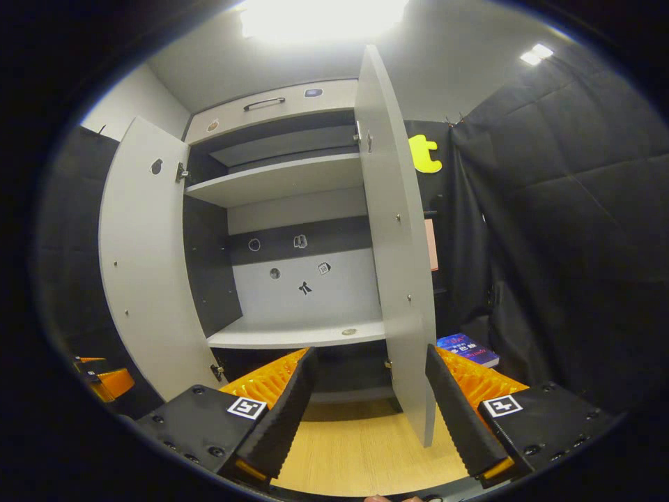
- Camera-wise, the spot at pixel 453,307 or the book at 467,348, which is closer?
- The book at 467,348.
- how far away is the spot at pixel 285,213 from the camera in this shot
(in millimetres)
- 762 mm.
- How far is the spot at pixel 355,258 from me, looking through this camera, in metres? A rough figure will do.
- 0.75 m.
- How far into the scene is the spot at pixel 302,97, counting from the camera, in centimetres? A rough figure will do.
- 45 cm.
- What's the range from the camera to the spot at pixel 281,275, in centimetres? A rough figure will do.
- 77 cm.
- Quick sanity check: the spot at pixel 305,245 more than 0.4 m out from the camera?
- Yes.
